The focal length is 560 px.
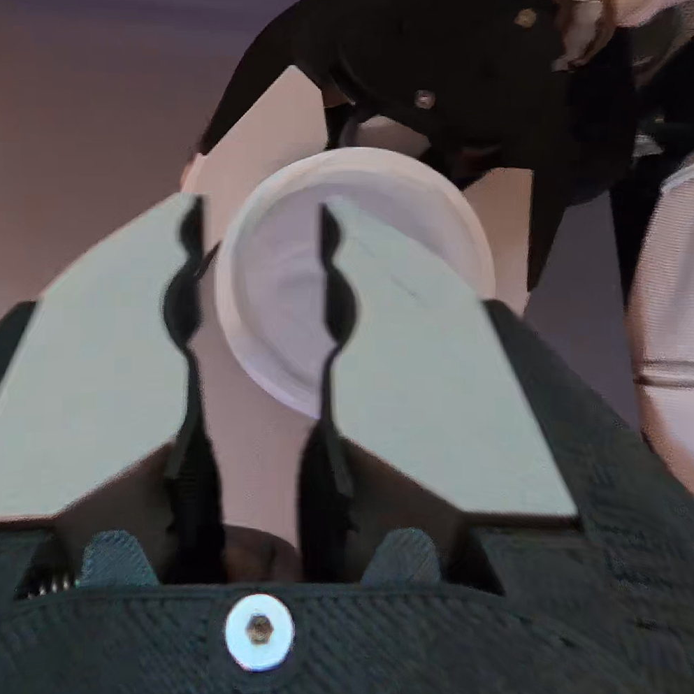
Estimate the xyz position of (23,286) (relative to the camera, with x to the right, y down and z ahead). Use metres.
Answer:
(-0.199, -0.039, 0.318)

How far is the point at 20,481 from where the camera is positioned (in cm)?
6.5

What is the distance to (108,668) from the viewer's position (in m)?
0.05

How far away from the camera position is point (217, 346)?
32.7 centimetres

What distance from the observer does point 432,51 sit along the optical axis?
169mm

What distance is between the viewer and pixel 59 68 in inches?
12.33

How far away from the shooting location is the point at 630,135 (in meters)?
0.32

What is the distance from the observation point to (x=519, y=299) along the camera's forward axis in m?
0.19

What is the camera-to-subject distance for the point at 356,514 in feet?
0.27

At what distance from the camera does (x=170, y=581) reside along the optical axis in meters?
0.33

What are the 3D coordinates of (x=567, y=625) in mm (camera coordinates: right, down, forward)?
(20, 25, 62)
